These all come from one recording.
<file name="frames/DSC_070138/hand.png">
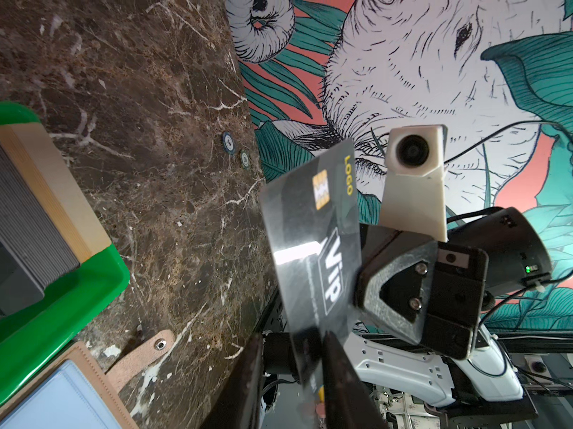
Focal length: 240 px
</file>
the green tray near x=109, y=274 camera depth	19.2 centimeters
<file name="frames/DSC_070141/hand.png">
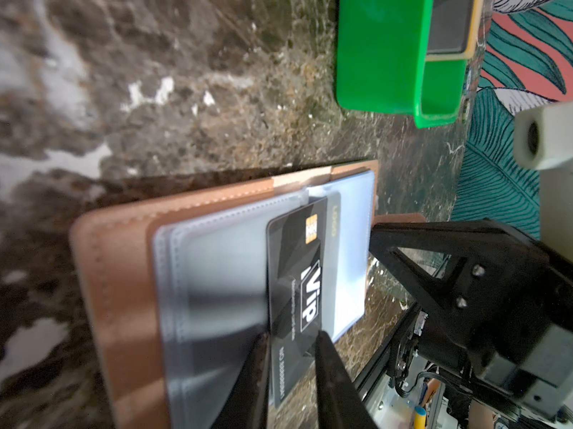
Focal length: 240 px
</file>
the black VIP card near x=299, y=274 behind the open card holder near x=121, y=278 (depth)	5.0 centimeters
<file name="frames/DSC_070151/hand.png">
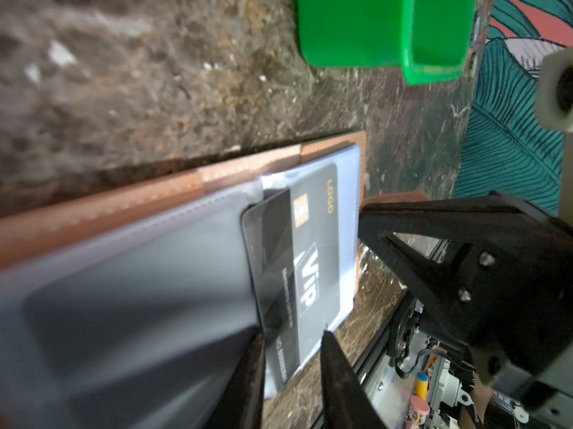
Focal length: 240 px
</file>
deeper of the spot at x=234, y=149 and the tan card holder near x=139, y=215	the spot at x=234, y=149
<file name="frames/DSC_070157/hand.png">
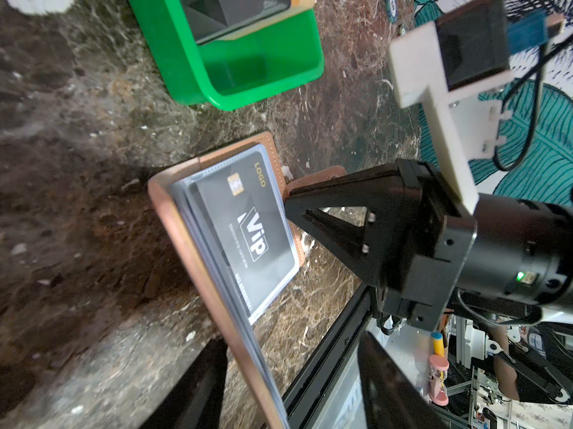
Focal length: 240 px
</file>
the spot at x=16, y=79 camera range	8.2 centimeters
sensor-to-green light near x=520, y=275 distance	12.4 centimeters
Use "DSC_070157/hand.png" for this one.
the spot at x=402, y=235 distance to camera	13.8 centimeters
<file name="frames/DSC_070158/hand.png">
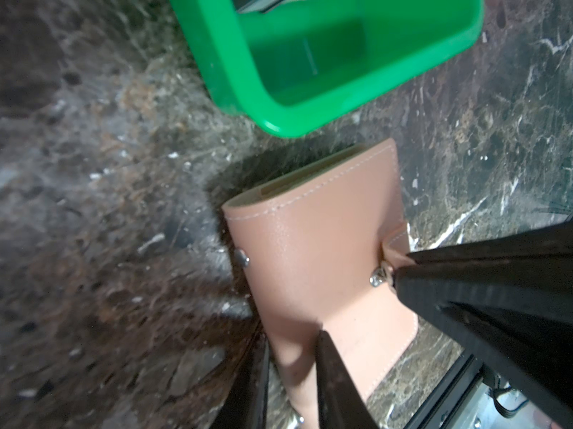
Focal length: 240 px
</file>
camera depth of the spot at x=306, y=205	7.9 centimeters
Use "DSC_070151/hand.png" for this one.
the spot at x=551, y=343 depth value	9.3 centimeters
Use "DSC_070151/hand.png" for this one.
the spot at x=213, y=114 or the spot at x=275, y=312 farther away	the spot at x=275, y=312
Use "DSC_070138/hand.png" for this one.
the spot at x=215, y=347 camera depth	34.6 centimeters
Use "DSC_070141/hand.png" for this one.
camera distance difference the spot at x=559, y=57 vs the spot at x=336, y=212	32.0 centimeters
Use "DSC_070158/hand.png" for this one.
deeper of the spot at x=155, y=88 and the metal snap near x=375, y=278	the metal snap near x=375, y=278
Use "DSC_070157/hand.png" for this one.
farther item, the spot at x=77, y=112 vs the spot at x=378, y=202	the spot at x=378, y=202
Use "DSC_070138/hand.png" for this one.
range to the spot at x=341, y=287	10.2 centimeters
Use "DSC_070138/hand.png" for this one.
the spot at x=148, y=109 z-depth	28.5 centimeters
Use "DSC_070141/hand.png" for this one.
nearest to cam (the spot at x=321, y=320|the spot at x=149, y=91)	the spot at x=149, y=91
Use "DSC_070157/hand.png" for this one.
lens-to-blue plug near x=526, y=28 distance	9.9 centimeters
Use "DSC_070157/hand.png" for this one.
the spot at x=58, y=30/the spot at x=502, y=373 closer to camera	the spot at x=58, y=30
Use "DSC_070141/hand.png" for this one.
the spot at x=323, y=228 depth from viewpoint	11.4 centimeters
